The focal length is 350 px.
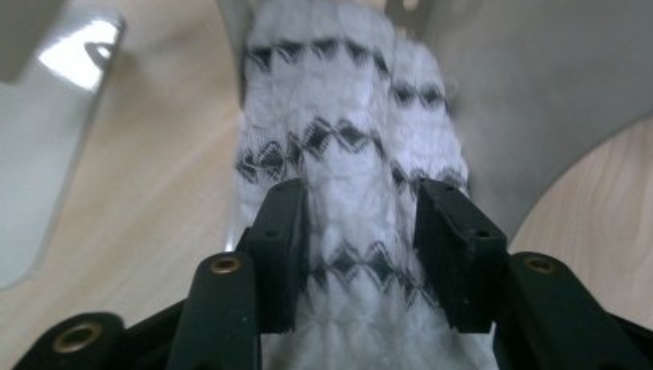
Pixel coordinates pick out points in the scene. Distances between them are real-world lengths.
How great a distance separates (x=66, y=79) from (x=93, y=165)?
4.9 cm

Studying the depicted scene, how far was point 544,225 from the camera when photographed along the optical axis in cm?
13.8

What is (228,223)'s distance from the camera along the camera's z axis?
0.124m

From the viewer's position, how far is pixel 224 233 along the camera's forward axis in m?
0.122

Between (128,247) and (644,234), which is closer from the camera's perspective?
(128,247)

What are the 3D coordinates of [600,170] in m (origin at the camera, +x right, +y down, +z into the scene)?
(0.124, -0.007, 0.156)

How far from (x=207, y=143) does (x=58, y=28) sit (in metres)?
0.100

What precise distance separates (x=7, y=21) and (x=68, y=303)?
0.301 ft

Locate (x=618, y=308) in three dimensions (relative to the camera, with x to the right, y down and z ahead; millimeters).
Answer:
(105, 44, 124)

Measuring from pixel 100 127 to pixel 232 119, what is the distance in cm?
5.2

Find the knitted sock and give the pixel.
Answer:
(351, 146)

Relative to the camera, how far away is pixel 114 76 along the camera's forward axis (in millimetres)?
153

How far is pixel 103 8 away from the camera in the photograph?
0.574ft

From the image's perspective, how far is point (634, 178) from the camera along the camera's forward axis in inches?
6.14

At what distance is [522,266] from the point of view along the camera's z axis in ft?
0.219

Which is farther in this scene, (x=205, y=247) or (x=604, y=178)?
(x=604, y=178)

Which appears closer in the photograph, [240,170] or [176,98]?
[240,170]

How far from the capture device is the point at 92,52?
0.159 metres
